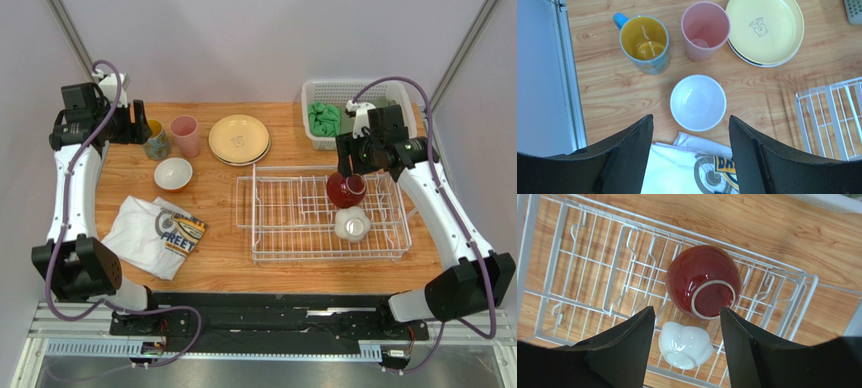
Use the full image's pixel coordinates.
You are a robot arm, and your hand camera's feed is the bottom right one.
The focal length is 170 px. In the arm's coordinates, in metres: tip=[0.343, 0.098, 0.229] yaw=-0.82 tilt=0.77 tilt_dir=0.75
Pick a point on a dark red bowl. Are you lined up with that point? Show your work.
Dark red bowl: pixel (701, 277)
Spot straight below the gripper: (687, 296)
Offset right in the image ≈ 0.018 m
Offset up in the image ≈ 0.025 m
Image right, in the arm's axes = (cos(yaw), sin(yaw)) = (cos(-0.82), sin(-0.82)) = (0.682, -0.731)
Image up, in the arm's axes = (-sin(yaw), cos(yaw)) = (0.731, 0.682)
Move = offset right · image right + offset up · image up = 0.018 · (0.682, -0.731) + 0.025 · (0.731, 0.682) = (0.031, 0.004) m
Target = tip + move = (0.343, 0.098) + (0.031, 0.004) = (0.374, 0.102) m
Length of the move = √(0.031² + 0.004²) = 0.031 m
Lined up (within 0.02 m)? 0.031 ≥ 0.02, so no
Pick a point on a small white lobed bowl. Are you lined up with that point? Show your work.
Small white lobed bowl: pixel (684, 344)
Spot straight below the gripper: (687, 296)
Offset right in the image ≈ -0.006 m
Offset up in the image ≈ -0.077 m
Image right, in the arm's axes = (cos(yaw), sin(yaw)) = (cos(-0.82), sin(-0.82)) = (0.682, -0.731)
Image up, in the arm's axes = (-sin(yaw), cos(yaw)) = (0.731, 0.682)
Move = offset right · image right + offset up · image up = -0.006 · (0.682, -0.731) + (-0.077) · (0.731, 0.682) = (-0.060, -0.048) m
Target = tip + move = (0.343, 0.098) + (-0.060, -0.048) = (0.283, 0.050) m
Length of the move = √((-0.060)² + (-0.048)²) = 0.077 m
Lined up (within 0.02 m)? 0.077 ≥ 0.02, so no
